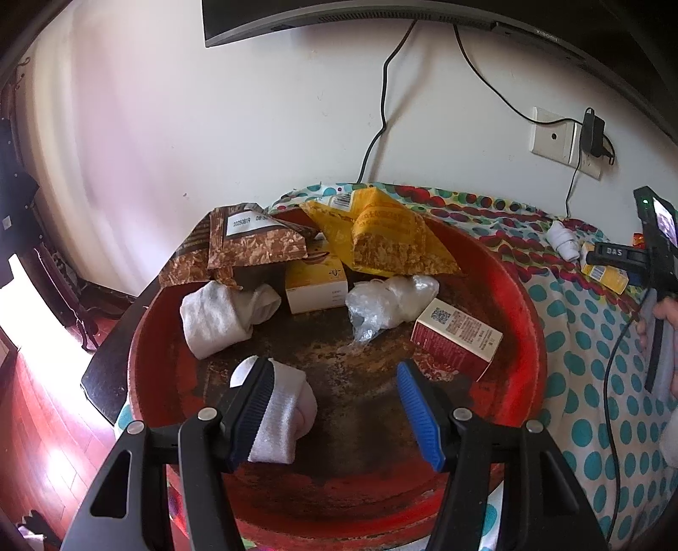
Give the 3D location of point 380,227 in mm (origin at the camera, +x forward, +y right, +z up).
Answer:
(168, 30, 43)

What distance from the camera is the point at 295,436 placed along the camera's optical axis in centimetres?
12.3

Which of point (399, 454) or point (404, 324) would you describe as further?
point (404, 324)

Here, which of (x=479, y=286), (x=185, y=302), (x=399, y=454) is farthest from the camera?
(x=479, y=286)

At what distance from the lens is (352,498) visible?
11.4 centimetres

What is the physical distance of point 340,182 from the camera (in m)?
0.443

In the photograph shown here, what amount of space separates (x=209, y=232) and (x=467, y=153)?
15.72 inches

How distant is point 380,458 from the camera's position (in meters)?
0.132

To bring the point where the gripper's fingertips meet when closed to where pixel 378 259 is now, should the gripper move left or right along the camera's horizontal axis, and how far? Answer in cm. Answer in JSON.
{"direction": "right", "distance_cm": 2.8}

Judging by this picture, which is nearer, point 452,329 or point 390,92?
point 452,329

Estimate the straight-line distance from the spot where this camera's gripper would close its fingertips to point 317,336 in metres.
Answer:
0.077

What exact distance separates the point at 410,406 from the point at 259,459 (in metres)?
0.082

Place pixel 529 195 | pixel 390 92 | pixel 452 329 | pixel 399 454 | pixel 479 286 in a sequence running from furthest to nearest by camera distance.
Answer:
pixel 529 195 → pixel 390 92 → pixel 479 286 → pixel 452 329 → pixel 399 454

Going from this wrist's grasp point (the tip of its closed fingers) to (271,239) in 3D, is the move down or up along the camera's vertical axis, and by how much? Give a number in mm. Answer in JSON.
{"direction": "up", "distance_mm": 67}

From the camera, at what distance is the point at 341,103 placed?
1.129 ft

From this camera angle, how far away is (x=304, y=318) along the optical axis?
221 mm

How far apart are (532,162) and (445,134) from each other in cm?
16.4

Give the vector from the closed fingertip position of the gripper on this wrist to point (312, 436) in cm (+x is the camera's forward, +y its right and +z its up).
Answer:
(1.5, -1.3, -5.6)

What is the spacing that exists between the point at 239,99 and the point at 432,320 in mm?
497

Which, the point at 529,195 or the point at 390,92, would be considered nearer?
the point at 390,92

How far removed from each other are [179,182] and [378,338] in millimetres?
619

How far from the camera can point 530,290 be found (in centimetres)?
22.6

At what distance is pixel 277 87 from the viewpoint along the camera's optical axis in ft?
1.120

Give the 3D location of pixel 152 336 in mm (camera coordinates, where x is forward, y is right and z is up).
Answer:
(176, -152, -37)

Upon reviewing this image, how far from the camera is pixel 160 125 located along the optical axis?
422 millimetres

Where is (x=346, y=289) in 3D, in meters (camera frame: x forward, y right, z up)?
(0.216, 0.010, 0.003)

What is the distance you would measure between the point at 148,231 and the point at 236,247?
77.7 centimetres
